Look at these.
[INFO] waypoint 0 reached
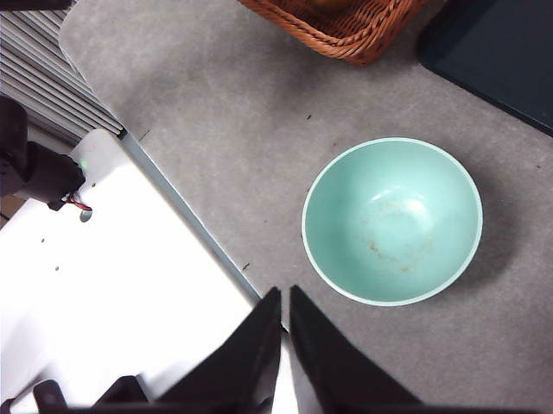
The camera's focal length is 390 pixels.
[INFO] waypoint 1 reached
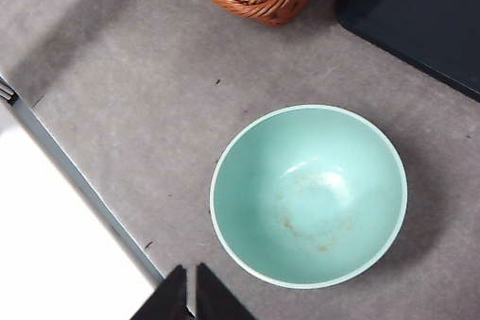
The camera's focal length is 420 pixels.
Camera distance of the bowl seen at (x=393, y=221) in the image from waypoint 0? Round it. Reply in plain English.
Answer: Around 32 cm.
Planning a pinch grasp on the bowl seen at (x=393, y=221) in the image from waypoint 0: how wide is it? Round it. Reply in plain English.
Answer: Around 12 cm, I'd say.
